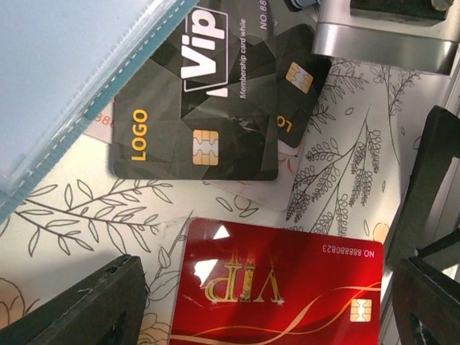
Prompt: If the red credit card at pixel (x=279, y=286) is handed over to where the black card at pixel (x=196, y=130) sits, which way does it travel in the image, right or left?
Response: left

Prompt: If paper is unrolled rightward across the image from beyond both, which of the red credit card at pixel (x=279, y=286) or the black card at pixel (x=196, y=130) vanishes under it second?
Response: the red credit card

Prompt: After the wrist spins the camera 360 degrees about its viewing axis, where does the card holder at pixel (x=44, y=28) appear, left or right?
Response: left

